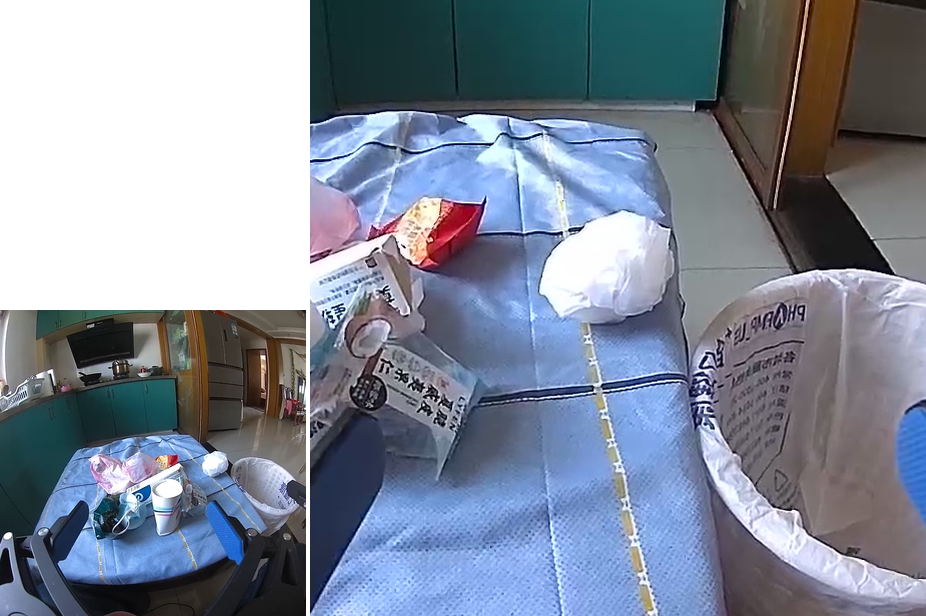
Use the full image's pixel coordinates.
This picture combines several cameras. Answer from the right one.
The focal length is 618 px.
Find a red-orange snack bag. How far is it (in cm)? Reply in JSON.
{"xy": [439, 226], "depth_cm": 42.2}
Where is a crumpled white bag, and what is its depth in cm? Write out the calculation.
Location: (610, 266)
Edge pixels: (543, 267), (674, 267)
Apparent span = 674 − 543 = 131 px
Physical span ≈ 8.1 cm
Depth = focal length × physical span ÷ apparent span = 618 × 8.1 ÷ 131 = 38.2 cm
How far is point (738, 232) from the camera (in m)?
1.438
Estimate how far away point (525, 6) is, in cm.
176.3
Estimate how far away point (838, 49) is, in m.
1.490
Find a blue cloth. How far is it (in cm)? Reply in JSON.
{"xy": [535, 487], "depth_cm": 28.2}
